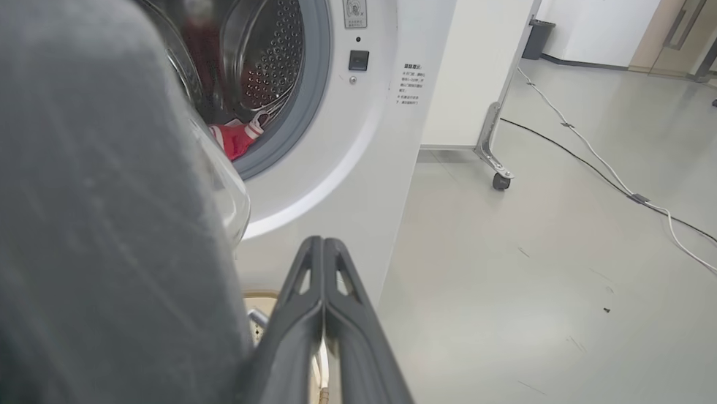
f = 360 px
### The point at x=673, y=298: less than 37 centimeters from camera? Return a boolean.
False

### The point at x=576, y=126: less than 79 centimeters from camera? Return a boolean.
False

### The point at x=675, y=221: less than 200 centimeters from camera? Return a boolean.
True

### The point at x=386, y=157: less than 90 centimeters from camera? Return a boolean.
True

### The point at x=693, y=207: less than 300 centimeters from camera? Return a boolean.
True

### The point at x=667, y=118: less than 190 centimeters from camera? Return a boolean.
False

